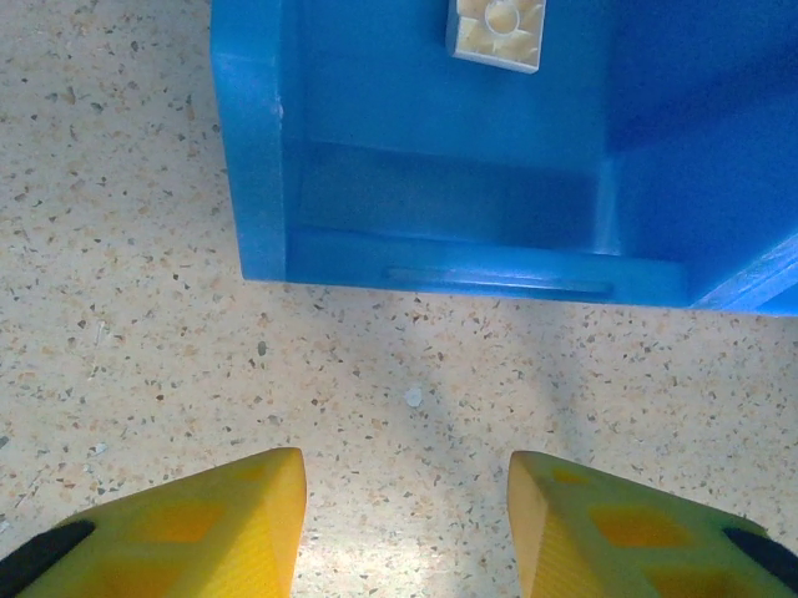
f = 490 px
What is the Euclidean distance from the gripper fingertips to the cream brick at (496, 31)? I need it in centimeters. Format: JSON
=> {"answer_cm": 15.7}
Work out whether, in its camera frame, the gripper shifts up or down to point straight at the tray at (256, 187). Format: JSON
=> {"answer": "up"}
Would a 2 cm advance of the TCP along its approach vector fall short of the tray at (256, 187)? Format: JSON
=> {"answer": true}
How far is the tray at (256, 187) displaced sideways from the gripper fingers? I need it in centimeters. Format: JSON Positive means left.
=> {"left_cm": 3.3}
